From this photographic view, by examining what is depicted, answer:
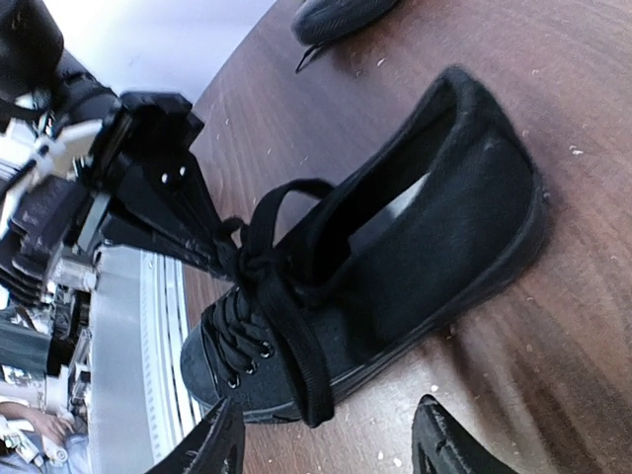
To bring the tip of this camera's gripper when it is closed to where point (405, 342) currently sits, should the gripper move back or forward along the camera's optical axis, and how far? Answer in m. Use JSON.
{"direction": "forward", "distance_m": 0.038}

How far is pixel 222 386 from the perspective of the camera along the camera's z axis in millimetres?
177

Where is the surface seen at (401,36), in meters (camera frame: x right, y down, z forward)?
(0.062, -0.152, 0.221)

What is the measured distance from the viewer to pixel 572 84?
12.3cm

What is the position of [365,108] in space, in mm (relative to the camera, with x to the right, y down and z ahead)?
(31, -89, 223)

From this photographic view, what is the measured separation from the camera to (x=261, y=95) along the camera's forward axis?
1.151ft

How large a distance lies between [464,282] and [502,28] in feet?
0.542

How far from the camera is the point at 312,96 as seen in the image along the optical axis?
0.276 m

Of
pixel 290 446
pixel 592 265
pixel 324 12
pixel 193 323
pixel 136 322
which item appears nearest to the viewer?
pixel 592 265

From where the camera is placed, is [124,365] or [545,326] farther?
[124,365]

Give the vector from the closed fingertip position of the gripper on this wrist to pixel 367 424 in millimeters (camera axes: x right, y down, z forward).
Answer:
(22, 41, 58)

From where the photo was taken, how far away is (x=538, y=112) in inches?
5.29

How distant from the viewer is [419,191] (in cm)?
10.4

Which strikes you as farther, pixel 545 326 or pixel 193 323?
pixel 193 323

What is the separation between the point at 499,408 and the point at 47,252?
177 millimetres

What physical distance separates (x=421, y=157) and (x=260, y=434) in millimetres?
197

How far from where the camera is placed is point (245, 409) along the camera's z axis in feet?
0.557

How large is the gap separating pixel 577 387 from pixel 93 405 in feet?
2.565

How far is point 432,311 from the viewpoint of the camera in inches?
4.60

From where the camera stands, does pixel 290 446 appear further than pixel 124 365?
No

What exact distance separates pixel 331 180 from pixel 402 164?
0.349 feet

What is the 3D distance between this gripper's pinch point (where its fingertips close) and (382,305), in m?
0.047

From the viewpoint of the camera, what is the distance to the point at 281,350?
0.398 ft

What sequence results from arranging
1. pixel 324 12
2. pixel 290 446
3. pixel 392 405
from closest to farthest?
pixel 392 405 < pixel 290 446 < pixel 324 12

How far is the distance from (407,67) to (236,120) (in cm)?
23.3

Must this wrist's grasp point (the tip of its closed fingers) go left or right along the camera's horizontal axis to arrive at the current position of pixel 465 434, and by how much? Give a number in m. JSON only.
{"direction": "right", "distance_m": 0.033}

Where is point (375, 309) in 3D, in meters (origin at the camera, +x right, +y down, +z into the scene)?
(0.021, 0.029, 0.126)
